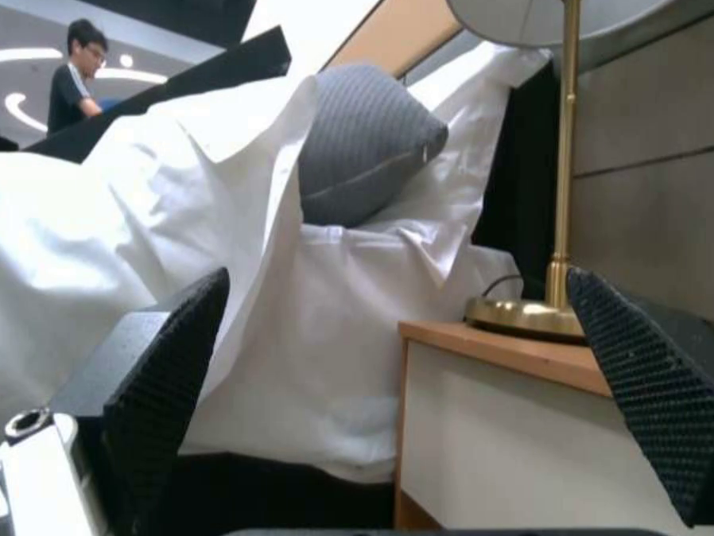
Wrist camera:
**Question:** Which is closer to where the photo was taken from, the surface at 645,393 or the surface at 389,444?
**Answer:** surface at 645,393

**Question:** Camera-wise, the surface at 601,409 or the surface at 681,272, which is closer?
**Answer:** surface at 601,409

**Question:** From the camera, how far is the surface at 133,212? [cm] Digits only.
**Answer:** 32.8

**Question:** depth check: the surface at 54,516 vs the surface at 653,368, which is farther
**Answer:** surface at 653,368

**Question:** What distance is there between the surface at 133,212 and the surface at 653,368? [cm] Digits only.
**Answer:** 35.8

